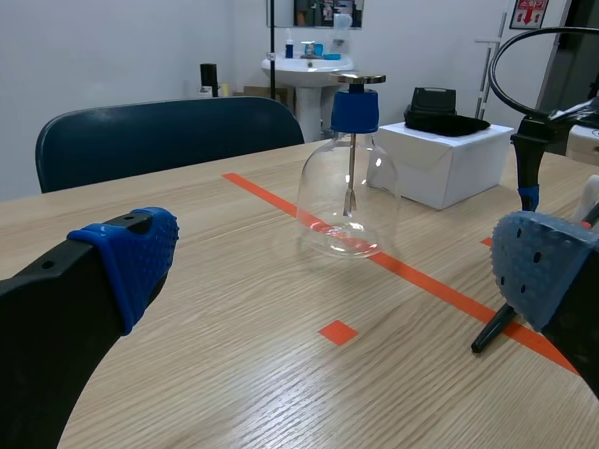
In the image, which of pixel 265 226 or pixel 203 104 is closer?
pixel 265 226

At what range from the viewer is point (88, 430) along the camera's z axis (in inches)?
7.62

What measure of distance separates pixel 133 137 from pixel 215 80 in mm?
1403

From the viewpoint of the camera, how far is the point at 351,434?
0.20 m

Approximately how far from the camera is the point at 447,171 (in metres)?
0.44

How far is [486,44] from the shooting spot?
2.44 meters

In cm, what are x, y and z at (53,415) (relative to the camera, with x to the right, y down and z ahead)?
(-4.4, 3.4, 6.9)

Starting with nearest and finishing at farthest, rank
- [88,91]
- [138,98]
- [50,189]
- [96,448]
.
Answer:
[96,448]
[50,189]
[88,91]
[138,98]

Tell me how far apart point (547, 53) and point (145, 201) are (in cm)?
278.5

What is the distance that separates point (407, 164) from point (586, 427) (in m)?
0.33

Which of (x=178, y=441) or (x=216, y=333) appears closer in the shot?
(x=178, y=441)

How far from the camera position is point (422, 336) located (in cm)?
26.7

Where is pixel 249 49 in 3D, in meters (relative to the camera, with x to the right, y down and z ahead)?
(-0.324, -1.134, 2.553)

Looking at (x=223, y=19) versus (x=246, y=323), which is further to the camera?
(x=223, y=19)

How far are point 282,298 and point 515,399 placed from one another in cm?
16.3

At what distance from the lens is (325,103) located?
267.5 cm

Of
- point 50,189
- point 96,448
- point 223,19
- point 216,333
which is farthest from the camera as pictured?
point 223,19

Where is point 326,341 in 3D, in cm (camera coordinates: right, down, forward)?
(1.8, 7.8, 26.0)

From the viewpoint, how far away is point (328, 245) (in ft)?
1.17

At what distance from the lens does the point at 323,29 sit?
8.229 ft

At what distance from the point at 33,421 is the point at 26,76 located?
1.43 m

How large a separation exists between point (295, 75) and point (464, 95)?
113.1cm

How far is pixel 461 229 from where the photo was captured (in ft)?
1.38
